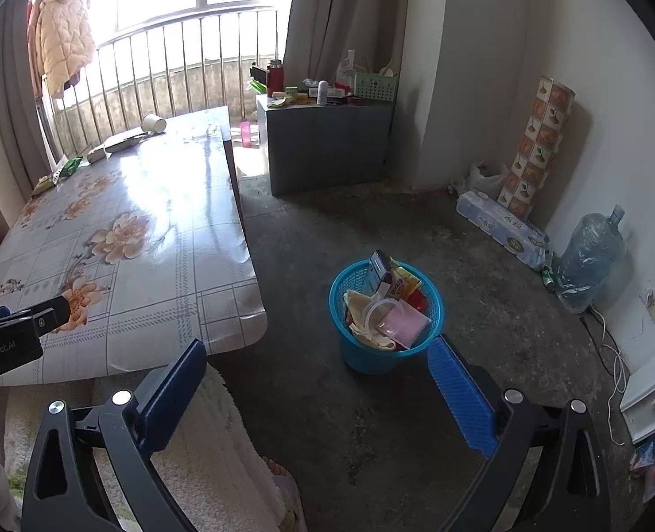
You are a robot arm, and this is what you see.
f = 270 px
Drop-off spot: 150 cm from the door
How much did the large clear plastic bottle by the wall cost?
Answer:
Can't tell from the photo
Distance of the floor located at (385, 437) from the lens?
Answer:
Roughly 555 mm from the viewpoint.
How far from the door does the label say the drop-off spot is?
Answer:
150 cm
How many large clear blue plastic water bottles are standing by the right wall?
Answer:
One
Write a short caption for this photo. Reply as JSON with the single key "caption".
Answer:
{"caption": "A room with a flower-patterned tabletop, a full blue bin on a dark floor and a bright railed window"}
